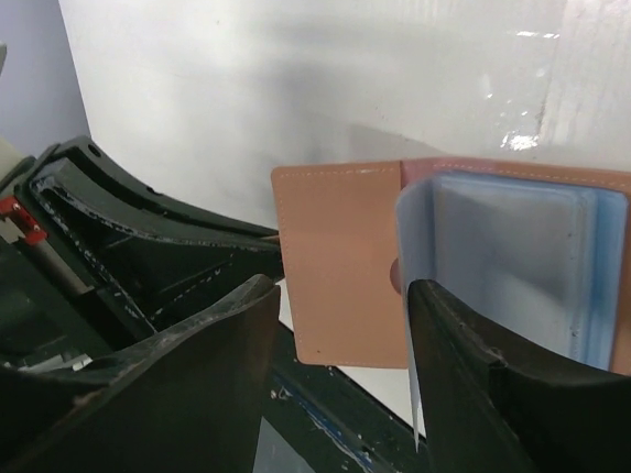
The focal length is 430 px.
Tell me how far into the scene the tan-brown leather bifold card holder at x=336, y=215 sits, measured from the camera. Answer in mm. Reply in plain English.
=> It's 187mm away.
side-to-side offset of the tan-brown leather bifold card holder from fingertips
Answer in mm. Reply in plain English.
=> About 4mm left.
